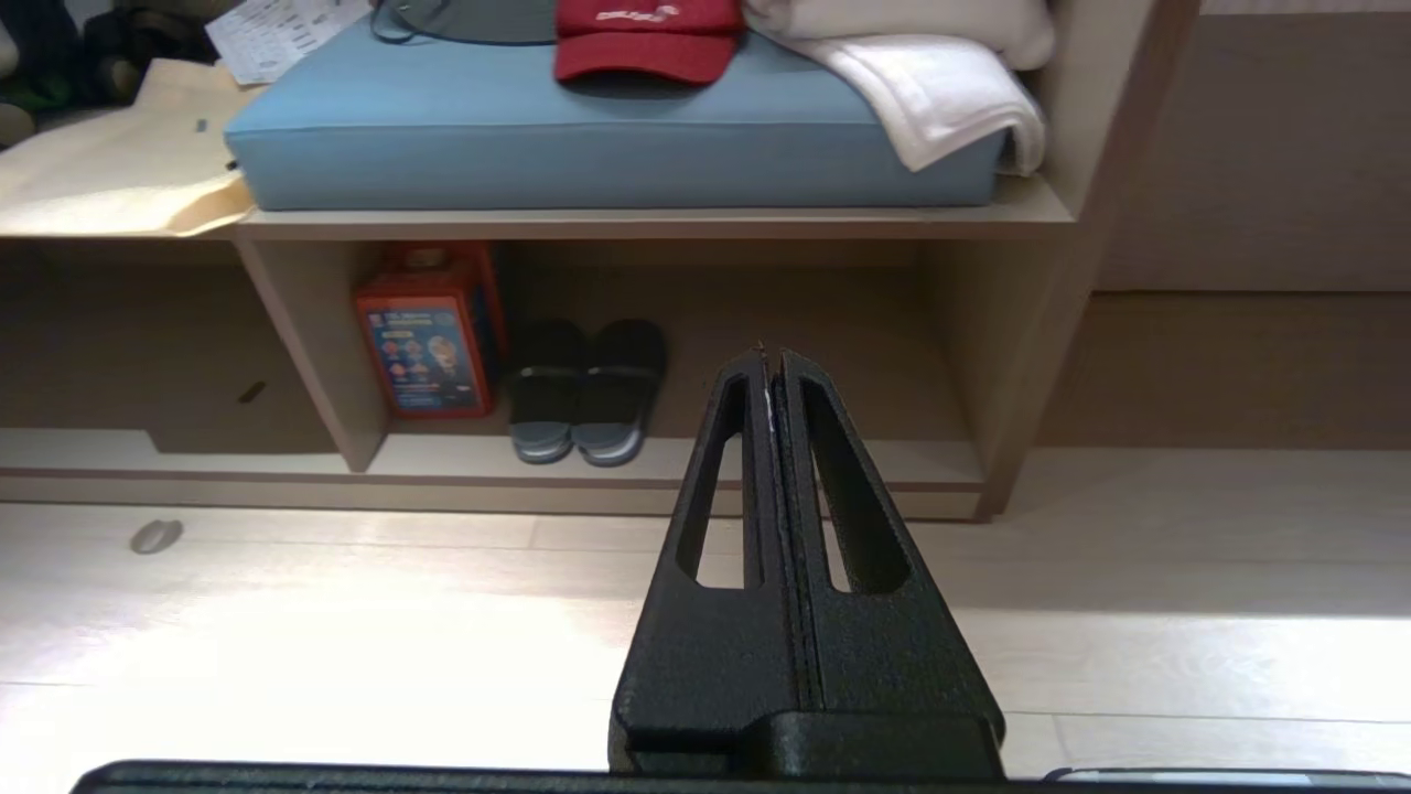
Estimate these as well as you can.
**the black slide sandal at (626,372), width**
98 millimetres

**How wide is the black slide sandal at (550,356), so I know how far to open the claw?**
94 millimetres

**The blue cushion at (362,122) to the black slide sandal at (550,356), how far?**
424 millimetres

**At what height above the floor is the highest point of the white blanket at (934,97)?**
532 millimetres

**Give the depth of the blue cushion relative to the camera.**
638 millimetres

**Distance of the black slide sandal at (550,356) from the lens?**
1009 millimetres

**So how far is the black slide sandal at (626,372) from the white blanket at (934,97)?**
534 millimetres

